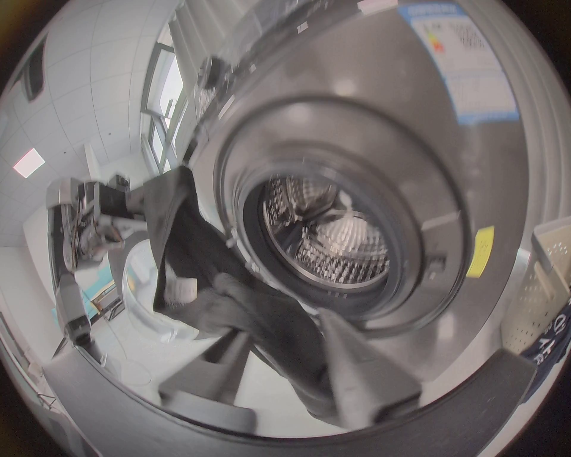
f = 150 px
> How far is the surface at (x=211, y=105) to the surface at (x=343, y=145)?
21.2 centimetres.
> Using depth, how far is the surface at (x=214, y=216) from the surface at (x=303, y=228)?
36.6 centimetres.
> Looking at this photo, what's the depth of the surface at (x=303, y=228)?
64.3 centimetres.
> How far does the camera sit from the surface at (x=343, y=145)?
13.8 centimetres.
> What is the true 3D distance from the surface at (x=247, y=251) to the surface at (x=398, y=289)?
33.3 centimetres.
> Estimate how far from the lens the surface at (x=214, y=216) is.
39.4 centimetres.
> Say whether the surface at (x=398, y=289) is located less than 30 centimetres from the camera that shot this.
Yes.
